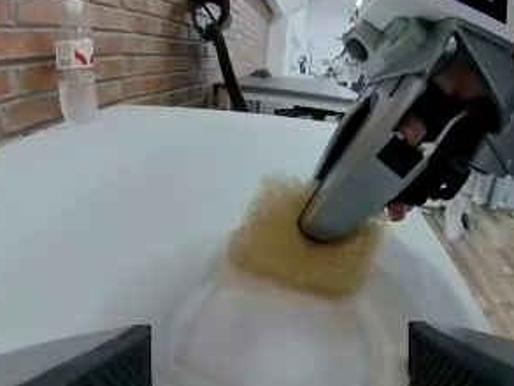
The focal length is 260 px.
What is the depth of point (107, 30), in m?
0.495
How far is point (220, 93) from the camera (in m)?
1.319
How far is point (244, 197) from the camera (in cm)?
24.2
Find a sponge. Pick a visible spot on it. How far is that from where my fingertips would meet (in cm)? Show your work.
Where the fingertips would meet: at (303, 322), depth ~ 11.0 cm
Sponge: at (269, 246), depth ~ 15.3 cm
Ahead = object depth - fingertip depth = 15.3 - 11.0 = 4.3 cm
Right of the fingertips ~ -1.7 cm
Down from the fingertips ~ -2.7 cm
Straight-line distance = sqrt(ahead**2 + right**2 + down**2) = sqrt(4.3**2 + (-1.7)**2 + (-2.7)**2) = 5.4 cm
